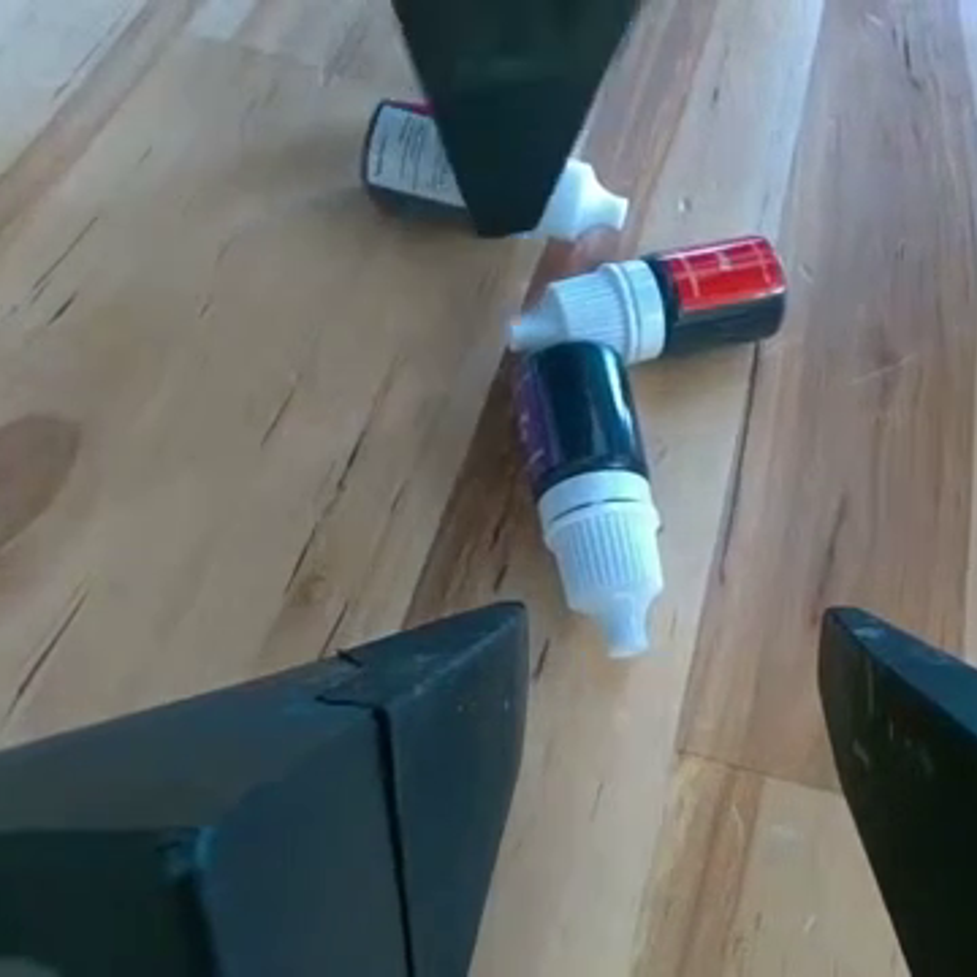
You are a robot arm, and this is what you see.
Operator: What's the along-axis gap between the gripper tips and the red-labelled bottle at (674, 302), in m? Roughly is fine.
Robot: 0.06
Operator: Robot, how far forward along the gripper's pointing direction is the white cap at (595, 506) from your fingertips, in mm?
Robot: 24
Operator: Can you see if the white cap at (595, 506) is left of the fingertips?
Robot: Yes
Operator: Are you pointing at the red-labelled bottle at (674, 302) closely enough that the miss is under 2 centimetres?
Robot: No
